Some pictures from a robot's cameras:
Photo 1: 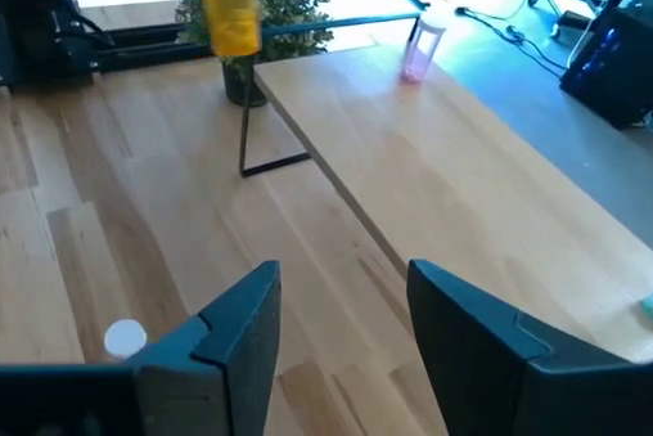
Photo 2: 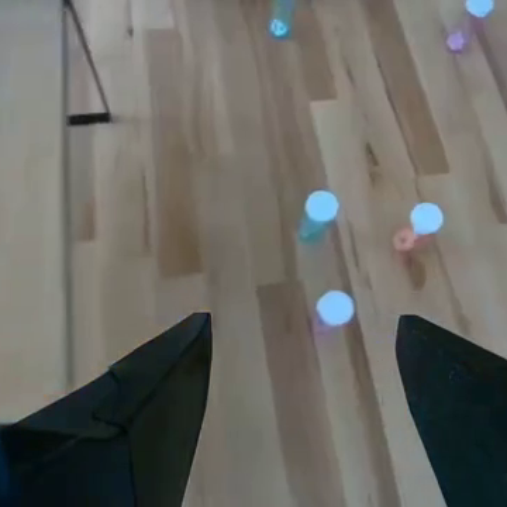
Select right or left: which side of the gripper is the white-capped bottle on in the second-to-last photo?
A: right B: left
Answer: B: left
